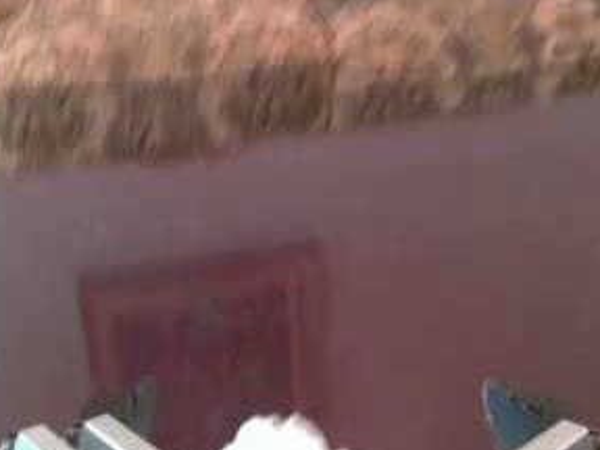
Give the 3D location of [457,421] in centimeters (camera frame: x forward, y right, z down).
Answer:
(39.6, 9.0, 8.5)

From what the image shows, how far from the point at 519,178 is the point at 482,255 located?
12.0 cm

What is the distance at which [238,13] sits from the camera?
3.766ft

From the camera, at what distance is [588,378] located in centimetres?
42.0

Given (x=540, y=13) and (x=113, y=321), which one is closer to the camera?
(x=113, y=321)

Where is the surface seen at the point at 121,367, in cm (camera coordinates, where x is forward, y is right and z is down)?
(45.0, -11.9, 7.1)

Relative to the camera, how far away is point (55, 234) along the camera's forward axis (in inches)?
23.12

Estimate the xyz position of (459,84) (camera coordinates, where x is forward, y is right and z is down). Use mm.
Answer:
(1087, 256, -171)

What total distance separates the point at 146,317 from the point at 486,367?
0.772ft

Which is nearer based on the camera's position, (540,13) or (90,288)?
(90,288)

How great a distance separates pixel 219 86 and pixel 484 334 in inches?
25.99

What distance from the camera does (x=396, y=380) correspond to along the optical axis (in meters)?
0.427

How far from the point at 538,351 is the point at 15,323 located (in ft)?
1.198

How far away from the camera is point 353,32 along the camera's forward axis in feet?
3.696

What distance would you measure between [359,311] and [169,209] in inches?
8.40

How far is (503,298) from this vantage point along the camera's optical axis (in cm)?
48.4

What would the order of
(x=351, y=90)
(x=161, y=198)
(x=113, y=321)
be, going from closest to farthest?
(x=113, y=321) < (x=161, y=198) < (x=351, y=90)

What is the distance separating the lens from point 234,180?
2.127 ft

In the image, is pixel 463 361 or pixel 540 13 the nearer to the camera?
pixel 463 361

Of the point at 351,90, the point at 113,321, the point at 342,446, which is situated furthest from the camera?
the point at 351,90

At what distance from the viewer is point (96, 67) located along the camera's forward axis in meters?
1.019

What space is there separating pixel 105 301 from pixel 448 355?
253 mm

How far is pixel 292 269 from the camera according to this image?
52.6cm
